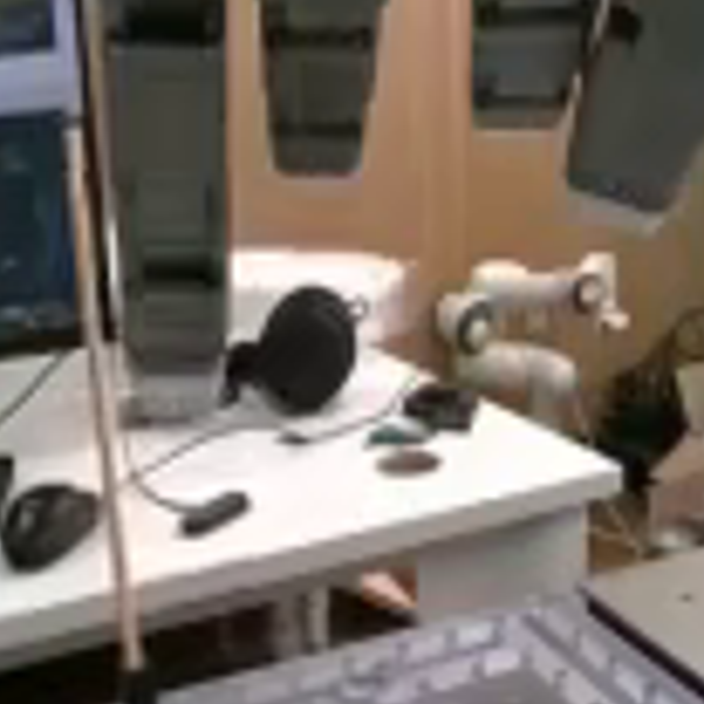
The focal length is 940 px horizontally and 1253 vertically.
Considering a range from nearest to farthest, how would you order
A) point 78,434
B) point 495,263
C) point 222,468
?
point 222,468 → point 78,434 → point 495,263

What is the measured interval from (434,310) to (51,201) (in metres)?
1.986

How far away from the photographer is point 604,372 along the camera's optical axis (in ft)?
10.563

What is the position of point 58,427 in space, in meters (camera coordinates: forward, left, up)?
(1.059, 0.341, -0.066)

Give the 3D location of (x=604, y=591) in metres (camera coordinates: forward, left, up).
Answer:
(0.465, -0.123, -0.089)

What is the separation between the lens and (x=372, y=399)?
1056 millimetres

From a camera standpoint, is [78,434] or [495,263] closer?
[78,434]

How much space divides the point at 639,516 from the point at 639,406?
0.311 metres

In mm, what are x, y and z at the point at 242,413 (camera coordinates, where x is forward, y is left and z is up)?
(1056, 125, -54)

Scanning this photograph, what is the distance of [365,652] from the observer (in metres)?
0.420

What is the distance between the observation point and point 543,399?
2718mm

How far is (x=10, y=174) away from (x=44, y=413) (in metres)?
0.249

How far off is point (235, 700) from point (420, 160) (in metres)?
2.497

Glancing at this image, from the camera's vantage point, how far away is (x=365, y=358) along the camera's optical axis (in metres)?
1.244

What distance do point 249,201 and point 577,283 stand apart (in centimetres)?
96.8

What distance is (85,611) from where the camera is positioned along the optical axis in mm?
656

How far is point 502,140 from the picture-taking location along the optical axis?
2954mm

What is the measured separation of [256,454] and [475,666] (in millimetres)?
542

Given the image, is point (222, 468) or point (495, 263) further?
point (495, 263)

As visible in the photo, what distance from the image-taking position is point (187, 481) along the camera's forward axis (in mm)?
863

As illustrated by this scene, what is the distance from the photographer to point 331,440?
3.080 ft

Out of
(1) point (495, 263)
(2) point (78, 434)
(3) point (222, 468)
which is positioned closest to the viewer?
(3) point (222, 468)
